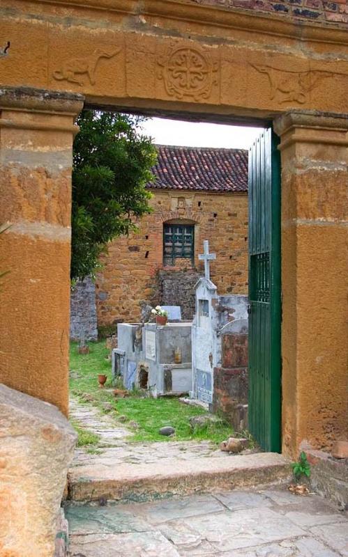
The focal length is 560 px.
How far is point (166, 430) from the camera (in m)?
7.693
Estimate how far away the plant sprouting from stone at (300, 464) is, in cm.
404.7
